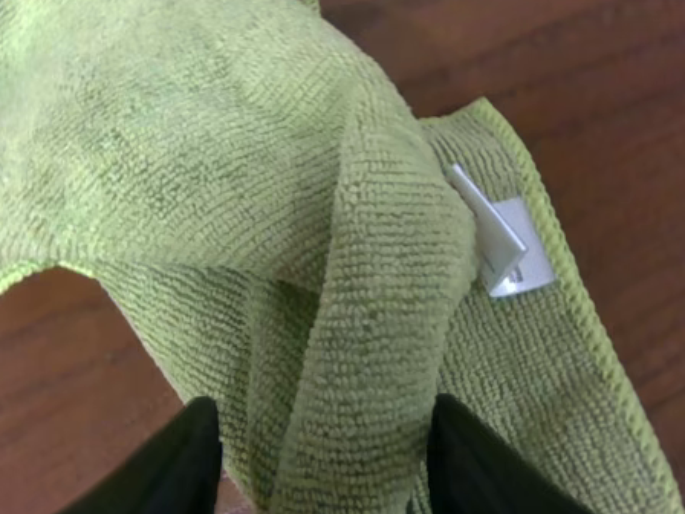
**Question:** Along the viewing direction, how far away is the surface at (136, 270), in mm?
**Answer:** The depth is 119 millimetres.

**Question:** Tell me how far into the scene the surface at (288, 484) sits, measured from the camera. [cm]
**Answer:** The camera is 8.5 centimetres from the surface at (288, 484).

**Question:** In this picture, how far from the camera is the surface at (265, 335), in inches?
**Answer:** That's 4.1 inches.

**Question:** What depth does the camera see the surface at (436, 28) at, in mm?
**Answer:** The depth is 140 millimetres.

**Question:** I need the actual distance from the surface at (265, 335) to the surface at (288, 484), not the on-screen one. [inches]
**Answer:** Approximately 1.2 inches.

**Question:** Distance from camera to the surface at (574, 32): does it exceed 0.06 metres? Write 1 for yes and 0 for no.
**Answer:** 1

